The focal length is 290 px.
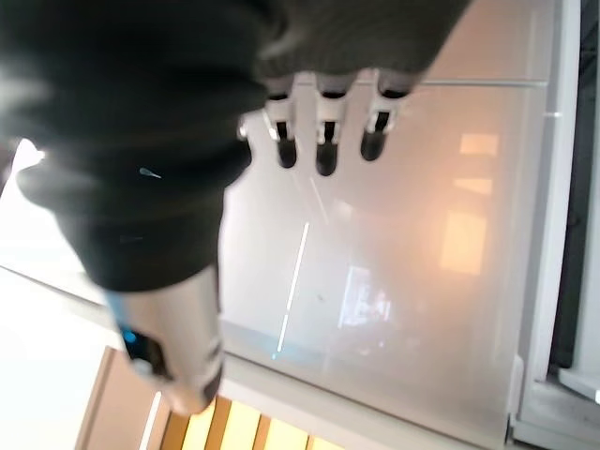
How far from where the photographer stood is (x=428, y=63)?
0.250 feet

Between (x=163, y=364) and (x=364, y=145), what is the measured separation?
15.4 cm

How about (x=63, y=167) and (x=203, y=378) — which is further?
(x=203, y=378)

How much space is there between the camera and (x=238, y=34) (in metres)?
0.05

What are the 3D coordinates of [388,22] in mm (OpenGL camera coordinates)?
(21, 46, -63)

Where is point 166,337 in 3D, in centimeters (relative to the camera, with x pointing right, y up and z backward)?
(-3.0, -2.5, -7.5)

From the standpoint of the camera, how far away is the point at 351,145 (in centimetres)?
42.6

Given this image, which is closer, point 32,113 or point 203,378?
point 32,113

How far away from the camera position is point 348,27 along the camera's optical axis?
62mm

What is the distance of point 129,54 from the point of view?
0.139 feet

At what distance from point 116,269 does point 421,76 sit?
93mm

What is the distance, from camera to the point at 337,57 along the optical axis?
7.1 centimetres

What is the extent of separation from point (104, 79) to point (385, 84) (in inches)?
3.91

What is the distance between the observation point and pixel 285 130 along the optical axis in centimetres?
15.9

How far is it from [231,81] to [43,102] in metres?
0.03

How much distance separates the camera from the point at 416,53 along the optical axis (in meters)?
0.07

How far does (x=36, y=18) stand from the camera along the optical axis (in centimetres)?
3.7

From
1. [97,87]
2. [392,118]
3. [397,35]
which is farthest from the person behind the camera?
[392,118]

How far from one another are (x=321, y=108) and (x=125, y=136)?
4.95 inches

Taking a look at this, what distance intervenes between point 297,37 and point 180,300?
0.06 m

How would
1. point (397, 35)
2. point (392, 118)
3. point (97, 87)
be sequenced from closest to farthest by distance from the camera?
point (97, 87) → point (397, 35) → point (392, 118)

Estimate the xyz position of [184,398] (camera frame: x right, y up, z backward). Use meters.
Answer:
(-0.030, -0.047, -0.088)
